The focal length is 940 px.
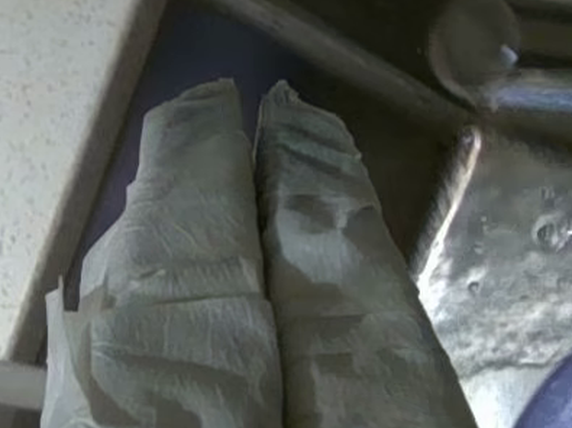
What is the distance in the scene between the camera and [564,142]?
0.454m

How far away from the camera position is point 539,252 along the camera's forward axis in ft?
1.459

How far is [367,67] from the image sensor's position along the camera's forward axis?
1.400ft

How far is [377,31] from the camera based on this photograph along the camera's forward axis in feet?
1.355

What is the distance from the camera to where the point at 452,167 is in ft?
1.585

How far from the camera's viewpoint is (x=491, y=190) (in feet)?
1.543

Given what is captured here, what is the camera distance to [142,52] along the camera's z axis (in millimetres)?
359

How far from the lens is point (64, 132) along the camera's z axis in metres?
0.364
